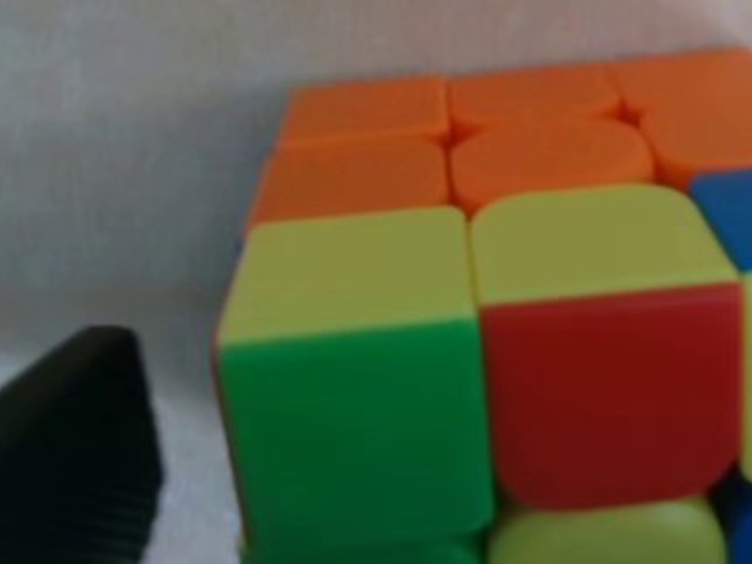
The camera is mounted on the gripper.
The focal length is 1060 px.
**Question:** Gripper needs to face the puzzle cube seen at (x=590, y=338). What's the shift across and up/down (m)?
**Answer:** Needs 0.002 metres right and 0.028 metres up to point at the puzzle cube seen at (x=590, y=338).

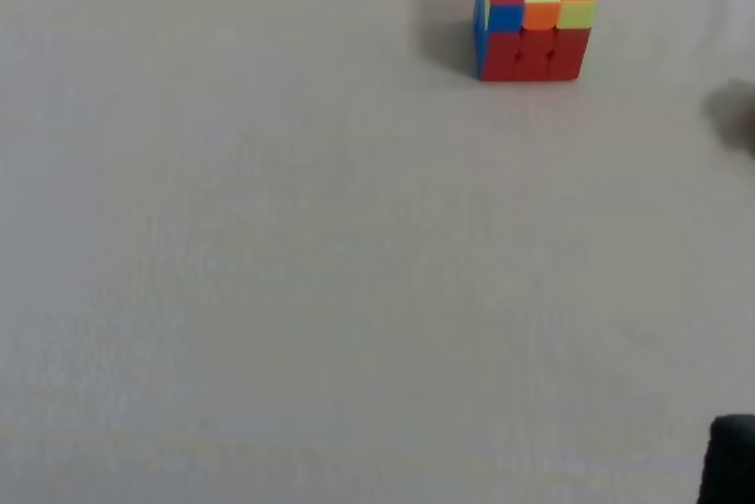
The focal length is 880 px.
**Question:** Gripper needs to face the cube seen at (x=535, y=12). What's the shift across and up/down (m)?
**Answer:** Needs 0.115 metres right and 0.019 metres up to point at the cube seen at (x=535, y=12).

